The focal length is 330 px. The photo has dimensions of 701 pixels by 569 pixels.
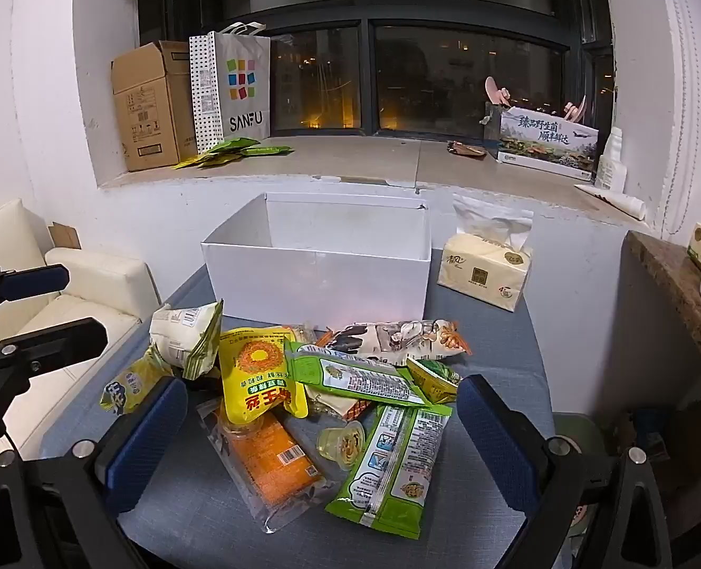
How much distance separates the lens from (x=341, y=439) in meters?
0.273

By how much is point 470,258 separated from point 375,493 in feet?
1.116

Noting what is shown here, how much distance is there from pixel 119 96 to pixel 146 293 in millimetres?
638

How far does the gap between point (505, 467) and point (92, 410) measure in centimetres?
42.8

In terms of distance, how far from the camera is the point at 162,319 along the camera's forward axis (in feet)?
0.939

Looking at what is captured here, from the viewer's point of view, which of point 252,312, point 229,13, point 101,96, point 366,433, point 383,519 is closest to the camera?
point 383,519

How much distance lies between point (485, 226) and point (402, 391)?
278mm

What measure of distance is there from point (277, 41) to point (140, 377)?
3.794 ft

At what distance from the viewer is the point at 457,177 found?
1.964ft

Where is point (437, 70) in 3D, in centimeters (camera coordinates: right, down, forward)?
(29.9, -69.0, 86.0)

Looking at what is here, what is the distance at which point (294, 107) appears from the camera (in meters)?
1.045

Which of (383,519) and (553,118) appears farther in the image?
(553,118)

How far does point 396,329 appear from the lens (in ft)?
1.126

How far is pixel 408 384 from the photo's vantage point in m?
0.315

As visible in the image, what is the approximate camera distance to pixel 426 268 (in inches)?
13.46

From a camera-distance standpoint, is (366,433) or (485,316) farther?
(485,316)

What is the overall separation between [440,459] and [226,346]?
9.70 inches

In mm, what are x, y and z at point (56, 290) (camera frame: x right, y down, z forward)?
(-205, 4, 158)

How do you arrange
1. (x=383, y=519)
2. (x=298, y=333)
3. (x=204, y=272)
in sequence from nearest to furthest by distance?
(x=383, y=519) → (x=298, y=333) → (x=204, y=272)

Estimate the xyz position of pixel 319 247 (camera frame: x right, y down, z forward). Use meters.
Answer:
(-0.054, -0.066, 0.577)

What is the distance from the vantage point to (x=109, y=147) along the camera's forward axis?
735 mm

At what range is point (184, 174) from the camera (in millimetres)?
691

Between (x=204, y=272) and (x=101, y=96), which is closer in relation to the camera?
(x=204, y=272)
